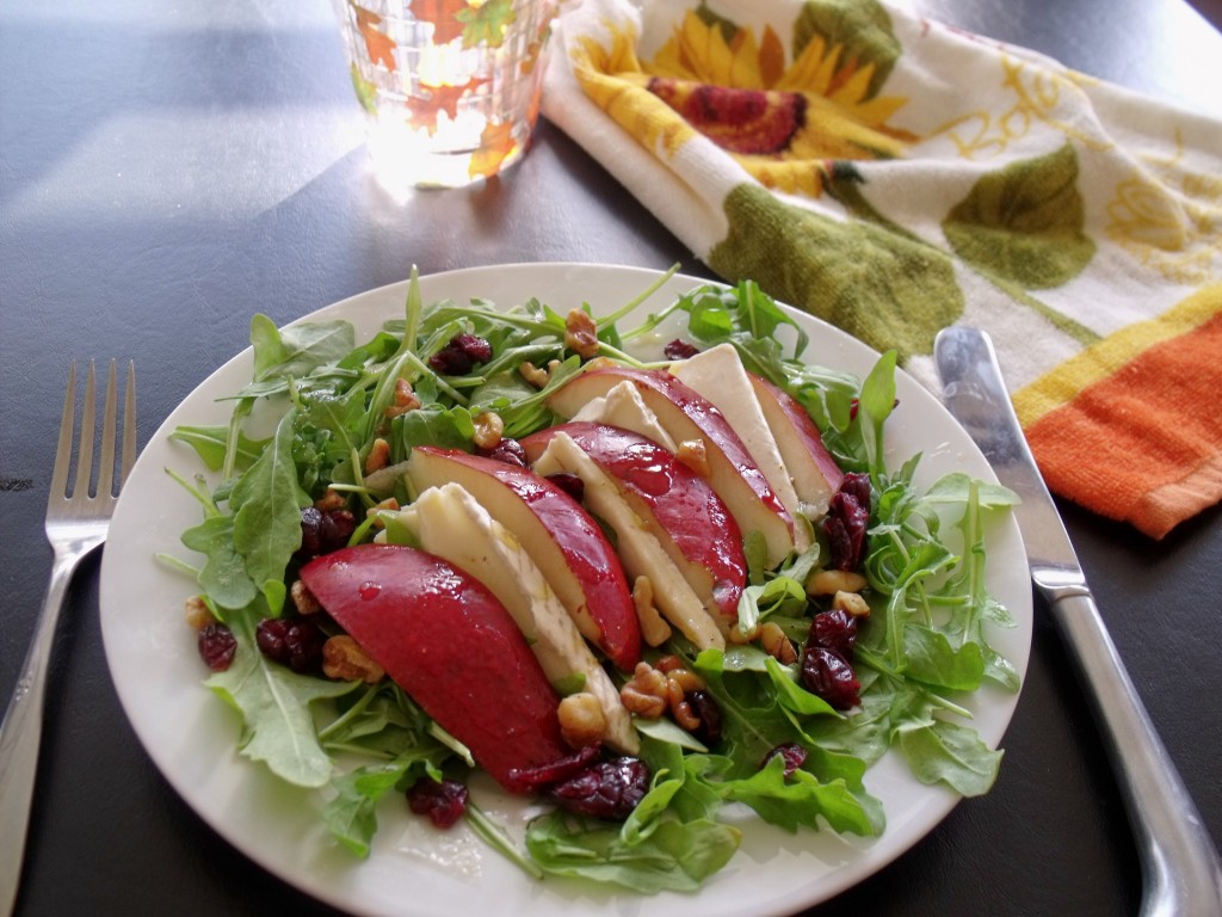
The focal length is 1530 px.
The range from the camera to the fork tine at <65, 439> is 47.0 cm.
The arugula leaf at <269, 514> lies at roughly 42.0 cm from the camera.
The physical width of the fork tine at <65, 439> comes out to 0.4 cm.
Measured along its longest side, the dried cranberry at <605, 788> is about 2.3 cm.
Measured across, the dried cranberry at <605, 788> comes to 1.5 cm.
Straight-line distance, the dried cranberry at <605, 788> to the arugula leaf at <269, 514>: 12.1 cm.
